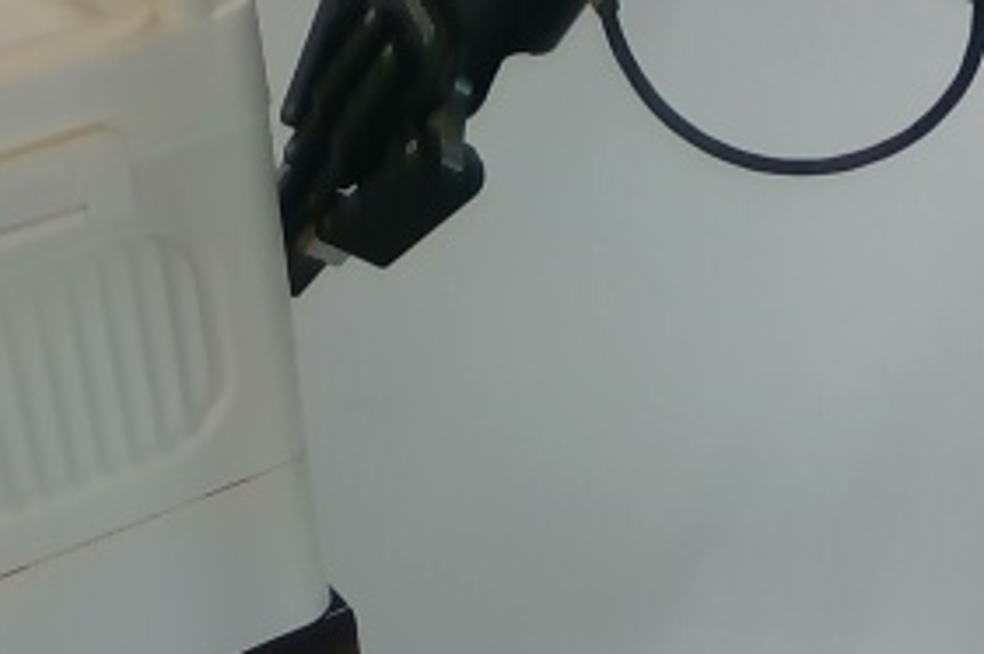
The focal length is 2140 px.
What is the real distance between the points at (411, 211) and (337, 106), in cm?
6.2
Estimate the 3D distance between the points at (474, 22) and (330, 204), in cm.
8.0
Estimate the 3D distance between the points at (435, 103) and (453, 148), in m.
0.018
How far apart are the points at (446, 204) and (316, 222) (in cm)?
5.7
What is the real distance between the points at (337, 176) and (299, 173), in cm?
3.6
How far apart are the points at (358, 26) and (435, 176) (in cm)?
7.6
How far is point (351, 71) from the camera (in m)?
0.746
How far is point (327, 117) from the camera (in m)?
0.757
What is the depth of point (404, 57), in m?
0.717
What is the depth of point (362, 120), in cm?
72.7
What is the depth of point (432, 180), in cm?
69.9
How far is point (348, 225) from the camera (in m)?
0.730
